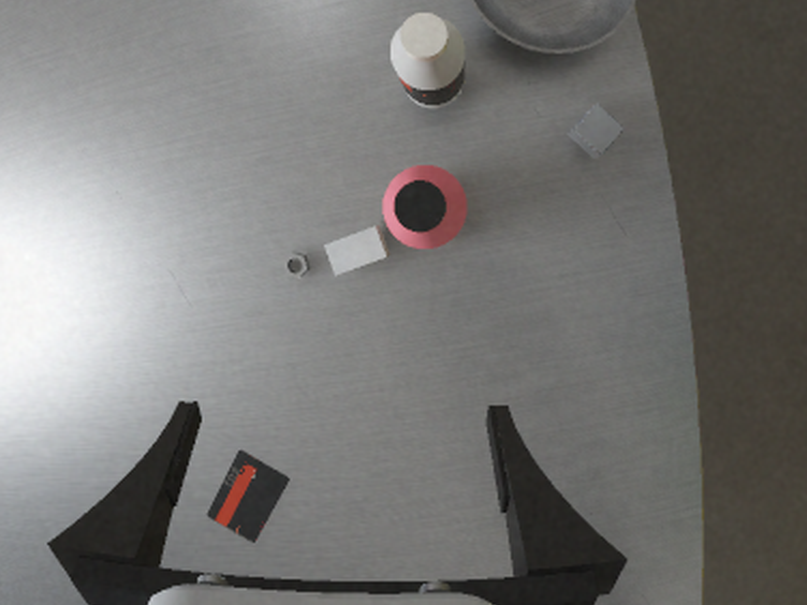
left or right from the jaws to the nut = Left
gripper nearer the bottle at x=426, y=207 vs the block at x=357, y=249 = The bottle
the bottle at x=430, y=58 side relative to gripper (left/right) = Right
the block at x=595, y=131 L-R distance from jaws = Right 0.172m
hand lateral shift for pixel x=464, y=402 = Right 0.073m
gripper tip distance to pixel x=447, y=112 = 0.414m
